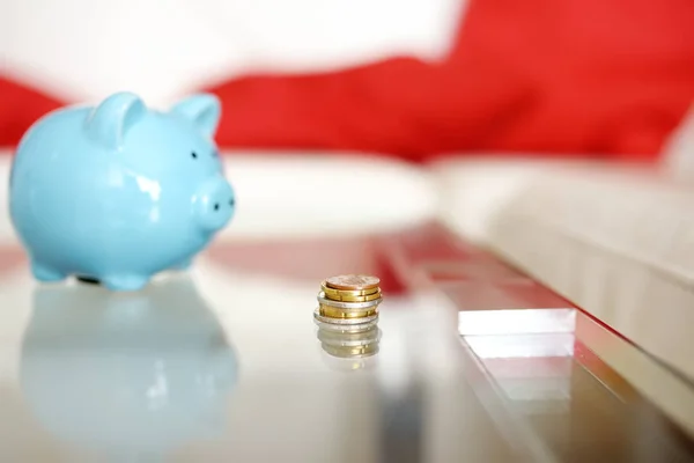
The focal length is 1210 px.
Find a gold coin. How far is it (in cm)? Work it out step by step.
Position in the image: (346, 292)
Edges: (320, 288), (377, 292)
Size in pixels = sqrt((377 - 320)**2 + (292 - 288)**2) = 57 px
Real size ~ 2.2 cm
Distance = focal length * real size / size in pixels = 1210 * 2.2 / 57 = 46.7 cm
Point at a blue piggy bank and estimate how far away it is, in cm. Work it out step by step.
Position in the image: (118, 190)
Edges: (14, 222), (220, 160)
Size in pixels = sqrt((220 - 14)**2 + (222 - 160)**2) = 215 px
Real size ~ 9.5 cm
Distance = focal length * real size / size in pixels = 1210 * 9.5 / 215 = 53.5 cm
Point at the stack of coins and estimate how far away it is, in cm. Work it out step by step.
Position in the image: (348, 303)
Edges: (314, 316), (379, 291)
Size in pixels = sqrt((379 - 314)**2 + (316 - 291)**2) = 70 px
Real size ~ 2.8 cm
Distance = focal length * real size / size in pixels = 1210 * 2.8 / 70 = 48.4 cm
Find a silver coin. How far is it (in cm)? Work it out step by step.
Position in the image: (347, 303)
Edges: (318, 301), (377, 305)
Size in pixels = sqrt((377 - 318)**2 + (305 - 301)**2) = 59 px
Real size ~ 2.3 cm
Distance = focal length * real size / size in pixels = 1210 * 2.3 / 59 = 47.2 cm
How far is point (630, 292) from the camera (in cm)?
52.5
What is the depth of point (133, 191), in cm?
52.3
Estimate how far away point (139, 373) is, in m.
0.430
